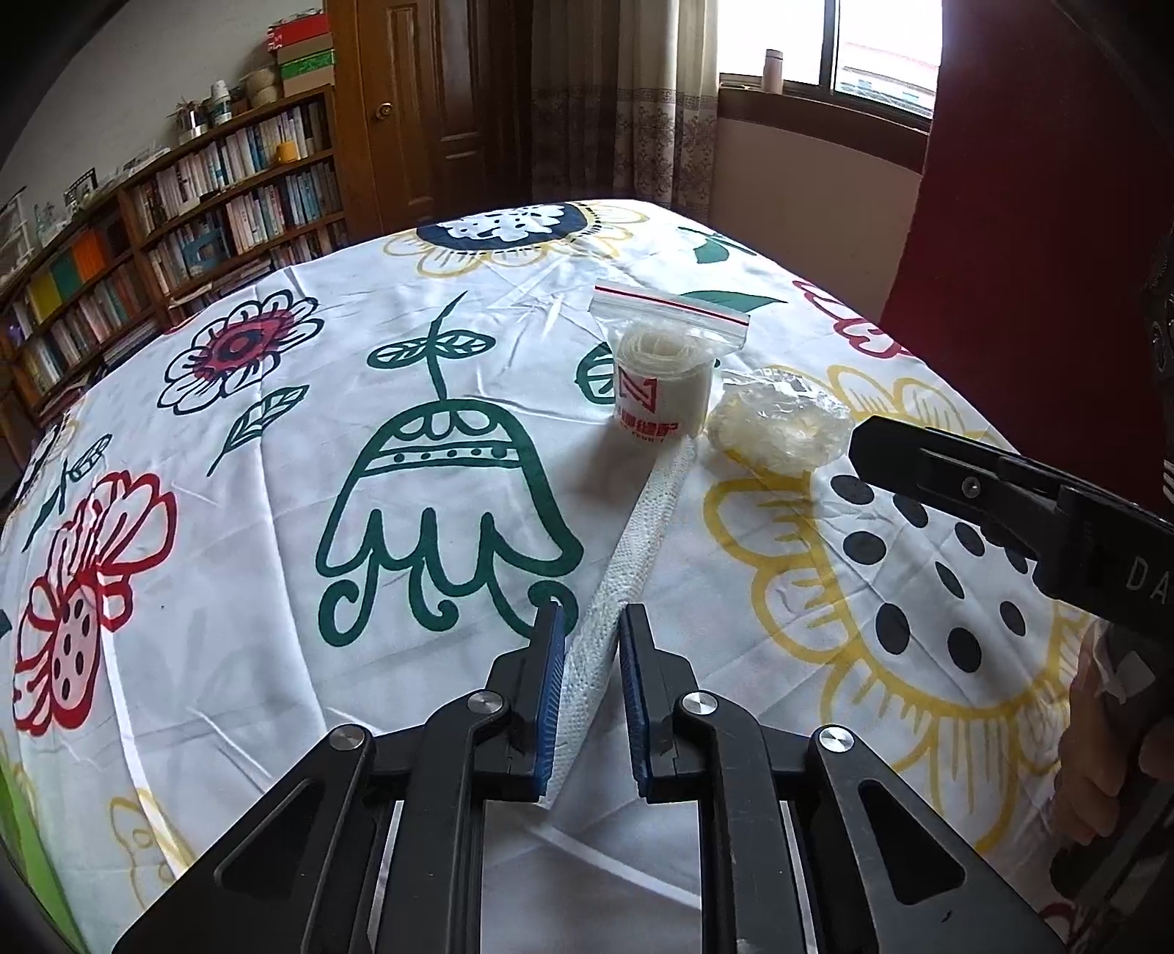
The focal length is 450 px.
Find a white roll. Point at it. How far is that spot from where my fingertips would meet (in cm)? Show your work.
Where the fingertips would meet: pixel (588, 615), depth ≈ 13.1 cm
White roll: pixel (662, 369), depth ≈ 15.3 cm
Forward = object depth - fingertip depth = 15.3 - 13.1 = 2.2 cm
Right of the fingertips ≈ 2.6 cm
Down from the fingertips ≈ -8.0 cm
Distance = √(forward² + right² + down²) = √(2.2² + 2.6² + (-8.0)²) = 8.7 cm
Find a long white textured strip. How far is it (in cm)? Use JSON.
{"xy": [588, 654], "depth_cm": 11.7}
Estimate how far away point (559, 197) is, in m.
1.482
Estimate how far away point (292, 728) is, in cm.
10.5
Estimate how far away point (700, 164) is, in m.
1.099
